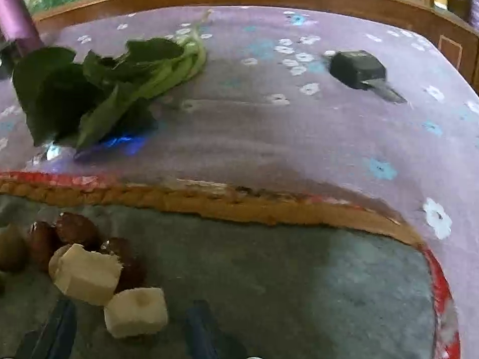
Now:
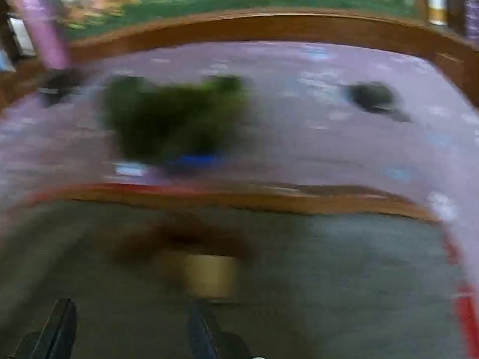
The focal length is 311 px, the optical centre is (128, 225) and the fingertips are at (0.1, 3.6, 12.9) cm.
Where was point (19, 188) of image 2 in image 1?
out of view
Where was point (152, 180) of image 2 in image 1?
[67, 167]
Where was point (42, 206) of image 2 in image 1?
out of view
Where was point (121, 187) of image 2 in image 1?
[26, 177]
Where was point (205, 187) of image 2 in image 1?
[120, 178]
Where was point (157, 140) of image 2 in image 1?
[84, 119]
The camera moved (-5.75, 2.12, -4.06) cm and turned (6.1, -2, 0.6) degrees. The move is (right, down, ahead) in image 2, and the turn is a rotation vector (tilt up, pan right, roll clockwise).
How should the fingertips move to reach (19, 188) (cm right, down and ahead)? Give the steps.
Same point in image 1: out of view, so can't triangulate
Estimated depth: about 34.8 cm
Right of the camera: about -12.8 cm
Down from the camera: about -4.4 cm
Offset = (right, down, depth) - fingertips = (-12.8, -4.4, 34.8) - (0.1, 3.6, 12.9) = (-12.9, -8.0, 21.9) cm
Would the fingertips close on that exact spot? no
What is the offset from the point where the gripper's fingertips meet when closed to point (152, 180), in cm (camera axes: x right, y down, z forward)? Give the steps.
Same point in image 1: (67, 167)
Lens distortion: small
Corrected for the turn = (67, 167) rotated by (-6.1, 2, -0.6) degrees = (79, 202)
Parallax in x = 79 - 152 = -73 px
Pixels from centre = 79 - 128 = -49 px
Depth = (focal length * move right - pixels from centre * move ahead) / parallax = (311 * (-5.75) - (-49) * (-4.06)) / (-73) = (-1788.25 - 198.94) / (-73) = -1987.19 / (-73) = 27.2 cm
Right of the camera: about 2.2 cm
Down from the camera: about -4.1 cm
Offset = (right, down, depth) - fingertips = (2.2, -4.1, 27.2) - (0.1, 3.6, 12.9) = (2.1, -7.7, 14.3) cm
Would the fingertips close on that exact spot? no
